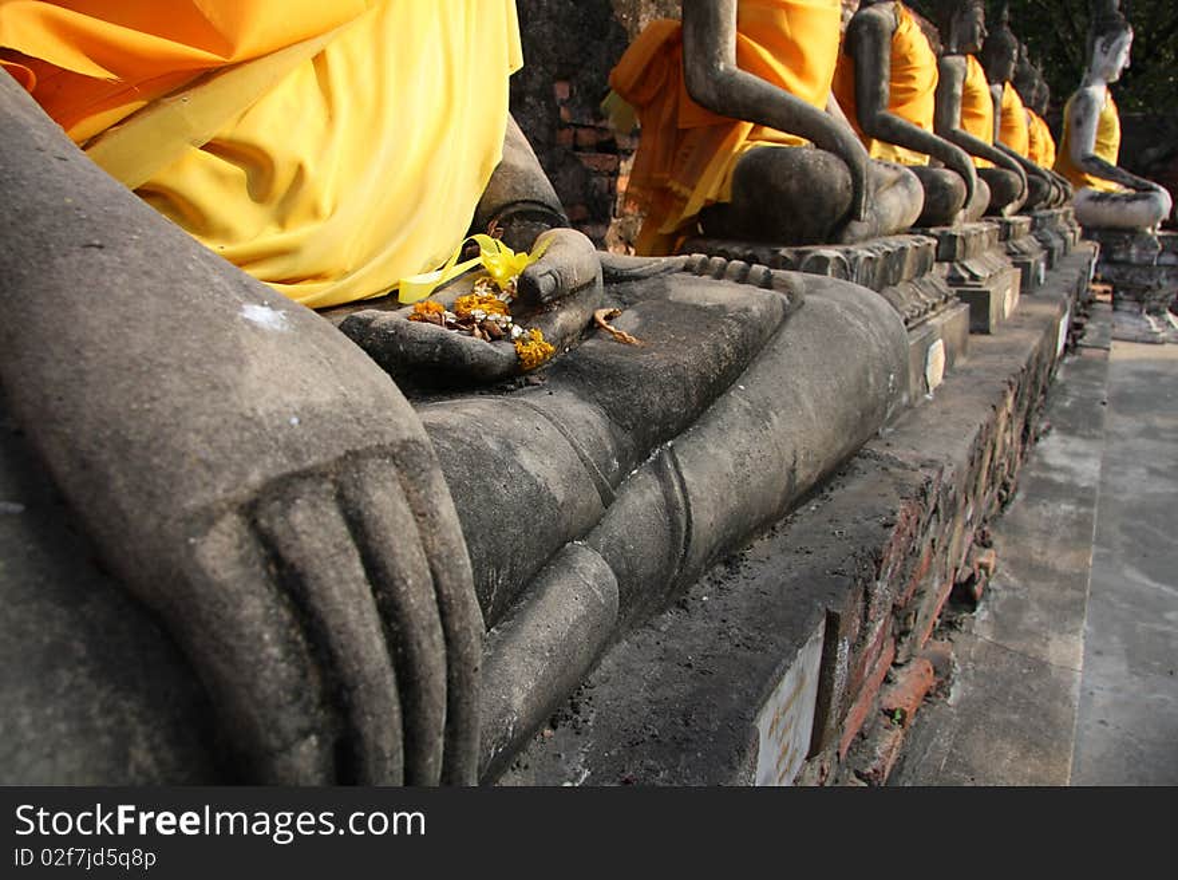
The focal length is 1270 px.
Query: How far does the camera sit from the stone pedestal @ column 889, row 280, in centimetres? Number only.
Result: 379
